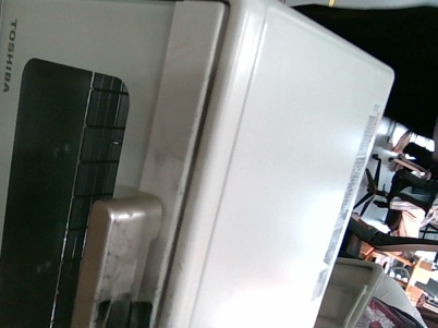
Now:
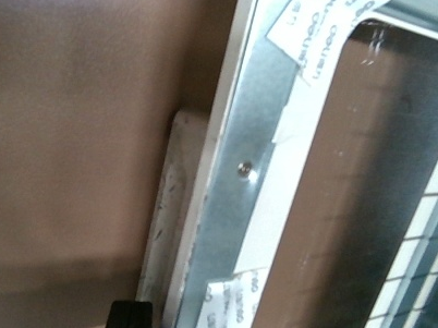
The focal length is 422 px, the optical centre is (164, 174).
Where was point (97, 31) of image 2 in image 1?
out of view
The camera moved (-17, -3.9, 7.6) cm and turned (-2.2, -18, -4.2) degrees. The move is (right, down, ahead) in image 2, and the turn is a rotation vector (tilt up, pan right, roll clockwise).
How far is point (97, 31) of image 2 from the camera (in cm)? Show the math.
Same point in image 1: out of view, so can't triangulate
Estimated depth ~ 13.1 cm
